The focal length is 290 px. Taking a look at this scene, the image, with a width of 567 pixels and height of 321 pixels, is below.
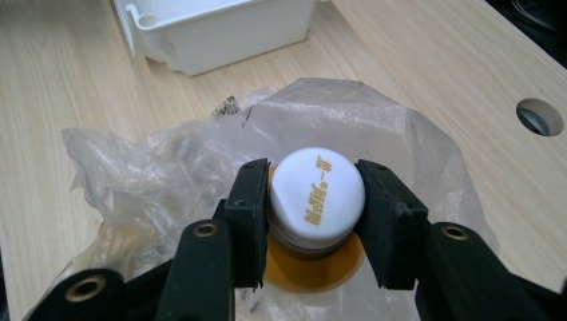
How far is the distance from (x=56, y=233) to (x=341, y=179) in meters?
0.267

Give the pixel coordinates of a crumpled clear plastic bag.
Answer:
(161, 174)

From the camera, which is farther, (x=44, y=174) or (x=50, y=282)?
(x=44, y=174)

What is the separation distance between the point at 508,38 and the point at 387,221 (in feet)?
1.412

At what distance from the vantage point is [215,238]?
2.53 inches

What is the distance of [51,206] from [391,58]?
38.0cm

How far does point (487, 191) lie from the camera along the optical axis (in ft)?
0.905

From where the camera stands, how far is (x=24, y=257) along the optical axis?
23.5 cm

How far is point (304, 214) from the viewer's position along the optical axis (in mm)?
82

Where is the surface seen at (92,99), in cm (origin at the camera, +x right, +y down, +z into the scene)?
(-19.9, -6.4, 30.2)

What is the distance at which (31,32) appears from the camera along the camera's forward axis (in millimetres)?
339

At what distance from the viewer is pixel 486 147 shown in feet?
0.974

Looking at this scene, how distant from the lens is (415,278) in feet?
0.243

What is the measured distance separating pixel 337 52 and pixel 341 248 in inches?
11.77

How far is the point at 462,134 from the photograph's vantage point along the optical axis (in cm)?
30.2

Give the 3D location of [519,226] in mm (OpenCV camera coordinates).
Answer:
(216, 60, 263)

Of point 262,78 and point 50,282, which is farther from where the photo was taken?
point 262,78

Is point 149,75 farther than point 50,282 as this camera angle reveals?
Yes
